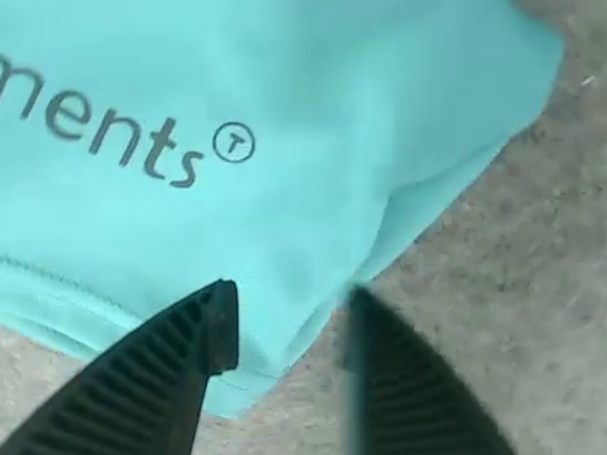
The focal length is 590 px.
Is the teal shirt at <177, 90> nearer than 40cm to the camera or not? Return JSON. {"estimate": true}
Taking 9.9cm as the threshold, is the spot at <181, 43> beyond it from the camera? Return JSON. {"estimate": true}
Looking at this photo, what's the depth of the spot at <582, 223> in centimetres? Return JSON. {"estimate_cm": 19.8}
